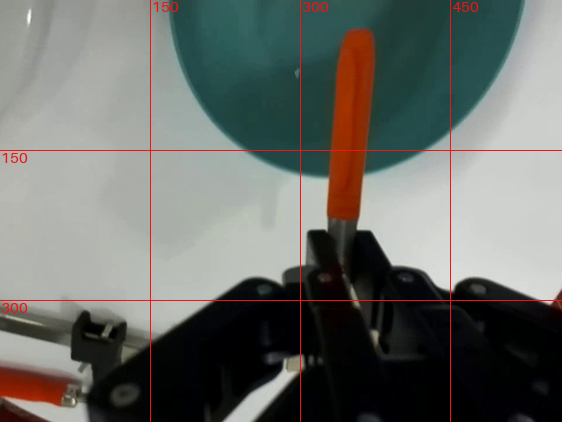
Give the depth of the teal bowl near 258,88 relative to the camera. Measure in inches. 11.2 inches
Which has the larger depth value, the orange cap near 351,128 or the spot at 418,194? the spot at 418,194
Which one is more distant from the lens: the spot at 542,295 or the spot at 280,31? the spot at 542,295
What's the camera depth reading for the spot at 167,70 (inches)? 11.3 inches
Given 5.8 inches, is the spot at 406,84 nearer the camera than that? no
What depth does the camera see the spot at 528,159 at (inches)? 12.9 inches
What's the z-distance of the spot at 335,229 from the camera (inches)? 6.3 inches
